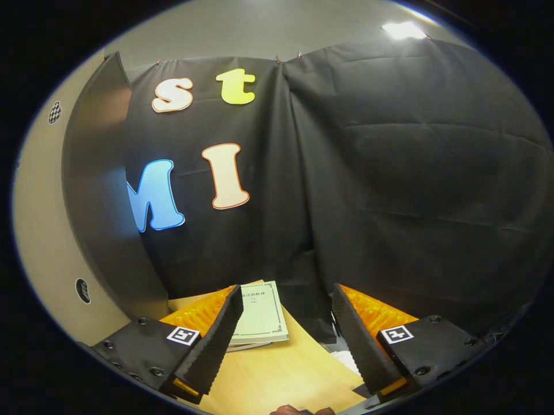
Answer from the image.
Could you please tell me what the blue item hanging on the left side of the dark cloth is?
It is a large decorative letter that looks like an M.
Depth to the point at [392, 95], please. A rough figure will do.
427 mm.
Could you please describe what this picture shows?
A fisheye view from a gripper with black and orange fingers shows pale booklets on a light wooden table, in front of a black cloth backdrop decorated with large colorful letters.
